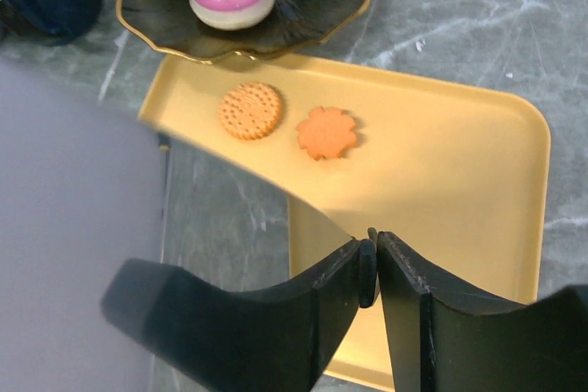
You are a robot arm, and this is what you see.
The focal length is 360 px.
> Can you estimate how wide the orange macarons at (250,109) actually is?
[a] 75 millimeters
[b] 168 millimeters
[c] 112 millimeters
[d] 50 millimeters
[d] 50 millimeters
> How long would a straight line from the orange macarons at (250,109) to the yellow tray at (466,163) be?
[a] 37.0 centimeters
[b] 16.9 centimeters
[b] 16.9 centimeters
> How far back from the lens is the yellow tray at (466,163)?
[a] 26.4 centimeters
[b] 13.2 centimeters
[a] 26.4 centimeters
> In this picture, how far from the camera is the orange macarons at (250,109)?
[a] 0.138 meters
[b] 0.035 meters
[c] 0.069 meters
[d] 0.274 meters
[d] 0.274 meters
